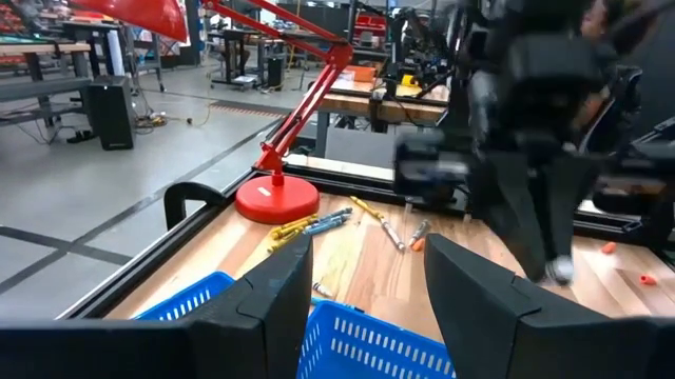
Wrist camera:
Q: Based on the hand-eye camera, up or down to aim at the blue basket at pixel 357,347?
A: down
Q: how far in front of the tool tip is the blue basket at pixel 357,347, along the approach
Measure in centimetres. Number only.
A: 16
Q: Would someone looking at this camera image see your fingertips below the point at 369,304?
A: no
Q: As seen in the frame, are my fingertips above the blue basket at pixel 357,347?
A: yes
